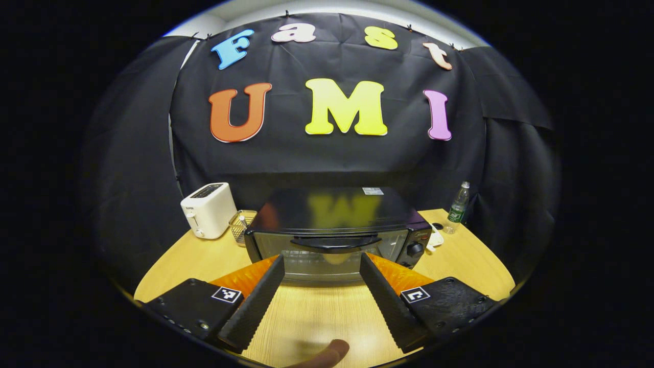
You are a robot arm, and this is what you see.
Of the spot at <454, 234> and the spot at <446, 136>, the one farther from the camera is the spot at <446, 136>.
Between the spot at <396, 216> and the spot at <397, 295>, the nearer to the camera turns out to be the spot at <397, 295>.
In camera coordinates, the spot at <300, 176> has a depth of 60 cm.
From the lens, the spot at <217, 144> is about 56 cm away.
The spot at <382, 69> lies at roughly 51 cm from the camera.
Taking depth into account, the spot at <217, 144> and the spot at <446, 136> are 100 cm apart.
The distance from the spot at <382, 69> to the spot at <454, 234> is 81 cm.
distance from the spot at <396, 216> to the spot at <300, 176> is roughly 42 cm
